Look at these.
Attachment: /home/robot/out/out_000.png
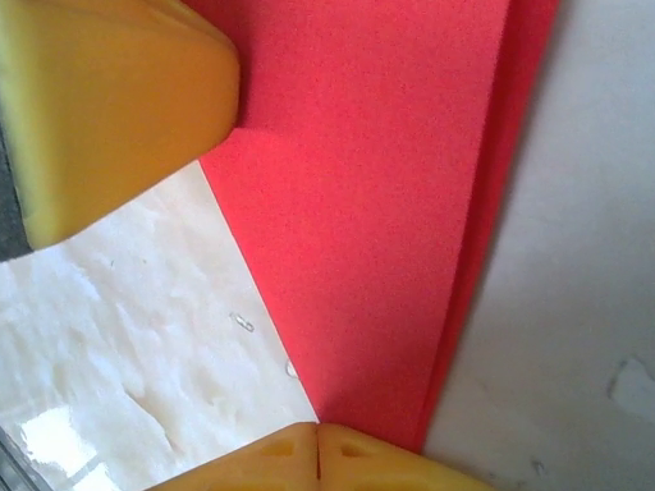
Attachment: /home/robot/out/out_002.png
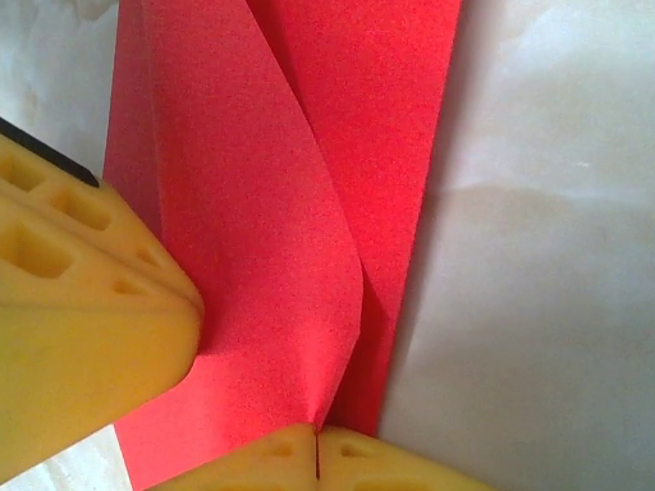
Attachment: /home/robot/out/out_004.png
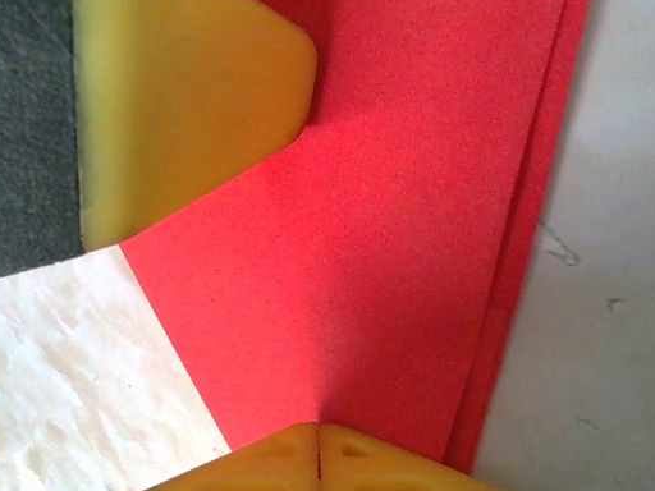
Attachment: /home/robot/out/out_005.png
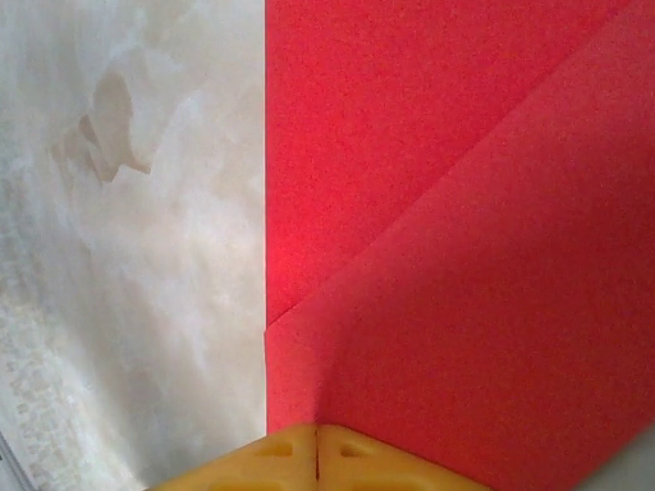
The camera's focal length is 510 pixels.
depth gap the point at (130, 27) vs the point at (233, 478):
4.5 cm.
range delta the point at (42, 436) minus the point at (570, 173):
28.5 cm.
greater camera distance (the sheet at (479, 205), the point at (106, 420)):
The point at (106, 420).
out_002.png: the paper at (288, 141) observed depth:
8.9 cm.
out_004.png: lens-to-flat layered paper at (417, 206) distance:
7.3 cm.
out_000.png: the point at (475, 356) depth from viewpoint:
7.0 cm.
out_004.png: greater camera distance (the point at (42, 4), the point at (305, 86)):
The point at (305, 86).
